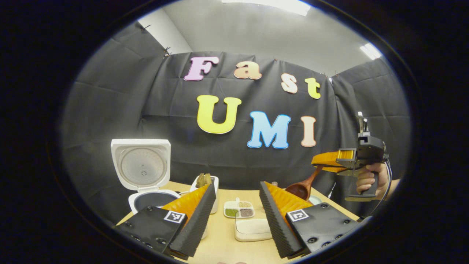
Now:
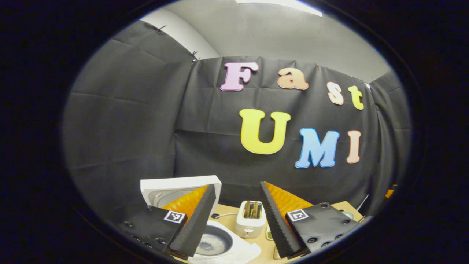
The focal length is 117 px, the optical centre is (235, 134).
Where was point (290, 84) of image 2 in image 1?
[244, 75]
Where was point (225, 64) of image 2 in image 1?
[191, 58]
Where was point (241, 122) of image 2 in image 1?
[198, 106]
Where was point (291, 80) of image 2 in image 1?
[247, 71]
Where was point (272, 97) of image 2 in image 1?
[227, 85]
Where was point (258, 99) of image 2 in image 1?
[215, 87]
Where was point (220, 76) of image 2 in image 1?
[185, 68]
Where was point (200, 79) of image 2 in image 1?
[168, 71]
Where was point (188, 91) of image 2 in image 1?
[157, 81]
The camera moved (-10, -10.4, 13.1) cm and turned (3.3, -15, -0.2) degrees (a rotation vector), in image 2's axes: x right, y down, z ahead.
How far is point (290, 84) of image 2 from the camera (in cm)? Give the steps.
Match in image 1: (244, 75)
Lens distortion: too large to triangulate
Estimated depth ≈ 77.6 cm
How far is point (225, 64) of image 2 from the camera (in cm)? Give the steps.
Match in image 1: (191, 58)
Lens distortion: too large to triangulate
Estimated depth ≈ 89.0 cm
